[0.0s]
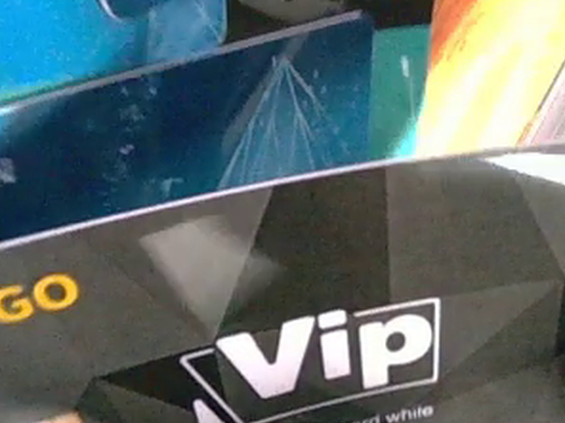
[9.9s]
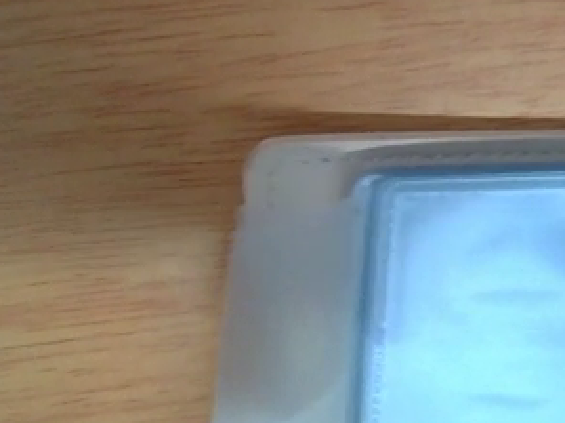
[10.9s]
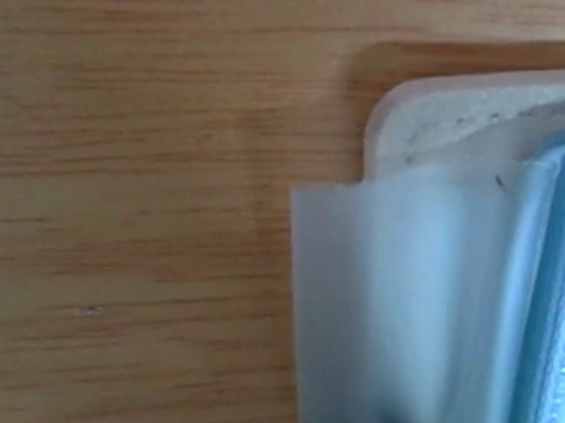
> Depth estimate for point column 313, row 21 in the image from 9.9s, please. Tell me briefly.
Around 100 mm.
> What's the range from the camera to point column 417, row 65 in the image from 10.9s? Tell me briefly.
Around 65 mm.
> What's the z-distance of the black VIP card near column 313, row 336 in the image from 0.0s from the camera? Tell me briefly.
Close to 83 mm.
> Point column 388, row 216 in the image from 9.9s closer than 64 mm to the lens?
No.
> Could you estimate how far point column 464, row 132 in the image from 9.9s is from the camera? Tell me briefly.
108 mm or so.
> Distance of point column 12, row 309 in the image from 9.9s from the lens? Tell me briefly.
I'd say 119 mm.
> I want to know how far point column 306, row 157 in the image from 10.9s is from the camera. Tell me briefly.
Maybe 69 mm.
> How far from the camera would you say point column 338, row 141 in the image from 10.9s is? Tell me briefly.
It's about 68 mm away.
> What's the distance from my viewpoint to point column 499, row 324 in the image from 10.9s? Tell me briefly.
74 mm.
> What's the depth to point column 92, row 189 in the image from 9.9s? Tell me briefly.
It's roughly 110 mm from the lens.
